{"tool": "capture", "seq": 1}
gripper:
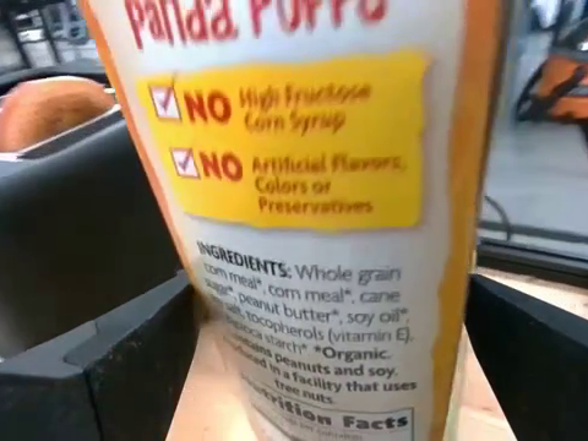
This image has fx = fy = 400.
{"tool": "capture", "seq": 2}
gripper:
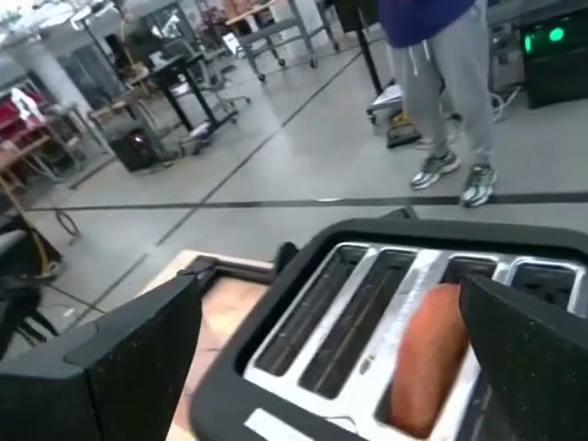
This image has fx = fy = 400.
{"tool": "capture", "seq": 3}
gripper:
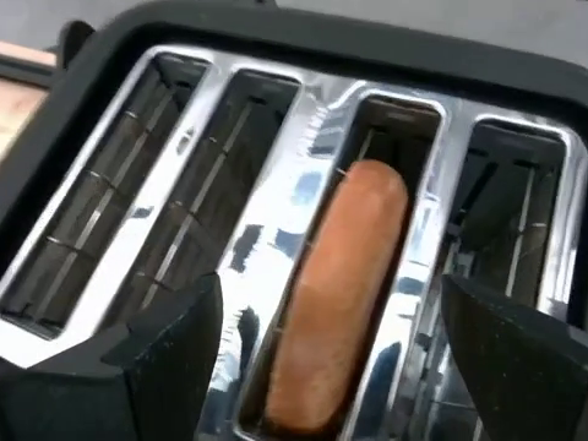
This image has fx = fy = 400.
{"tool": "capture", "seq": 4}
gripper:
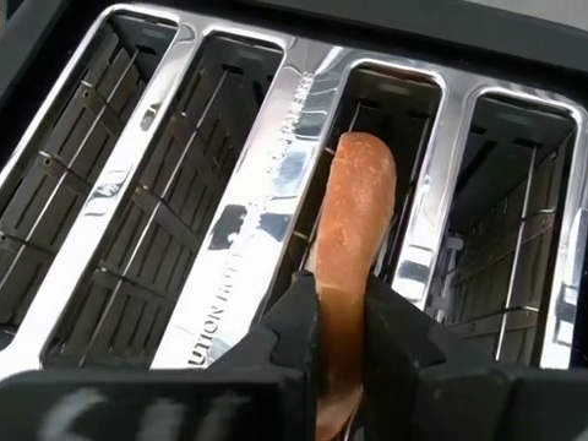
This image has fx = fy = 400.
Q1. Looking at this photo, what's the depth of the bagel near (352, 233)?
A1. 0.099 m.

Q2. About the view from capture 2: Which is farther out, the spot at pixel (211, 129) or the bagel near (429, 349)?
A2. The spot at pixel (211, 129).

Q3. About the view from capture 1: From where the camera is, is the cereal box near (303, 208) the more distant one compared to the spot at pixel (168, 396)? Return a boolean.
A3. False

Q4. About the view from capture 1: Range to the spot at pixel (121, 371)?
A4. 0.067 m.

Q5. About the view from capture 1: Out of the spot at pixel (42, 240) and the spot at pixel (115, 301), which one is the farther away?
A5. The spot at pixel (115, 301).

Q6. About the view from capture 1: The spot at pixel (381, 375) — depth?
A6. 0.079 m.

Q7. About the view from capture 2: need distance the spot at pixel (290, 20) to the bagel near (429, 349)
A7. 3.725 m.

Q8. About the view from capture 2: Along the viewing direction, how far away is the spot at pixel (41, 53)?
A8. 4.234 m.

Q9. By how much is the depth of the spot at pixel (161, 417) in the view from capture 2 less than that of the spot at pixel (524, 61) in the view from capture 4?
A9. 0.044 m.

